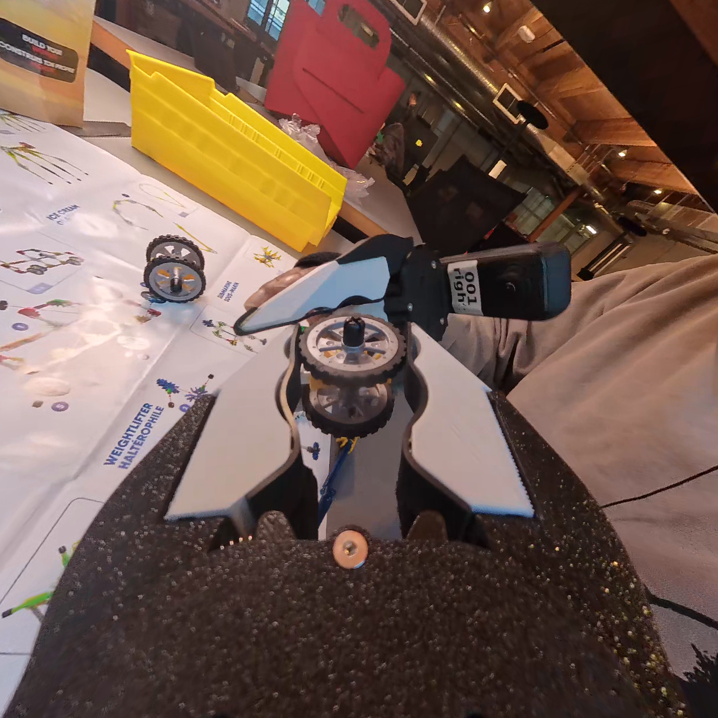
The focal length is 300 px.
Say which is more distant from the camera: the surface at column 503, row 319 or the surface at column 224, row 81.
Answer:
surface at column 224, row 81
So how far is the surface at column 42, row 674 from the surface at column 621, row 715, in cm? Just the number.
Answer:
7.6
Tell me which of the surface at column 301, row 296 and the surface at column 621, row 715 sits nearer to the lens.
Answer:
surface at column 621, row 715
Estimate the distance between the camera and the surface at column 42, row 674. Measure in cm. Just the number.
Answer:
4.1
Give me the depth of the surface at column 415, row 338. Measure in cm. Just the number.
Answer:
12.1
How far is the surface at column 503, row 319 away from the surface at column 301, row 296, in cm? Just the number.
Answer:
33.1
